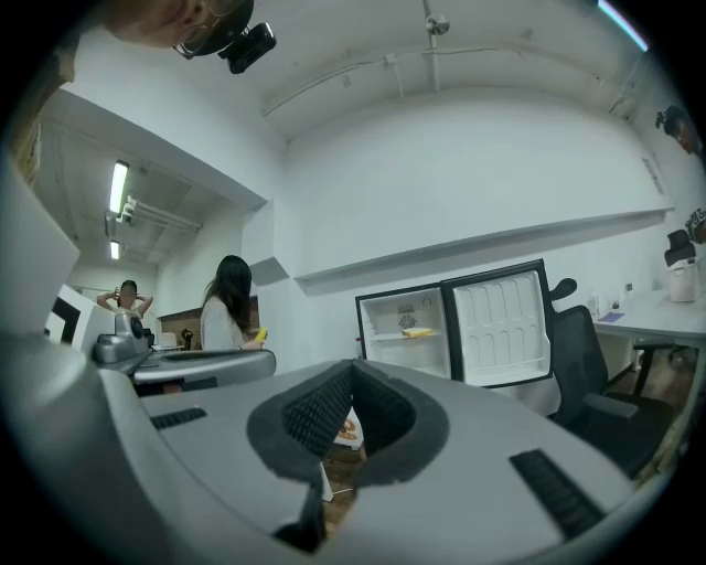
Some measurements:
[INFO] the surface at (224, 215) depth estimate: 1.797 m
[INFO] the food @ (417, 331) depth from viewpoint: 0.694 m
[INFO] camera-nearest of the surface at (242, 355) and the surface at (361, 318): the surface at (242, 355)
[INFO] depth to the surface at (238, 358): 0.106 m
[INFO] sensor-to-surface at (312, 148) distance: 1.292 m
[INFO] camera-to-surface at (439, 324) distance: 0.800 m
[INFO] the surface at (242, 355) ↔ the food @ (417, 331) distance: 0.709 m
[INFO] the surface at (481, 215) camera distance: 0.797 m
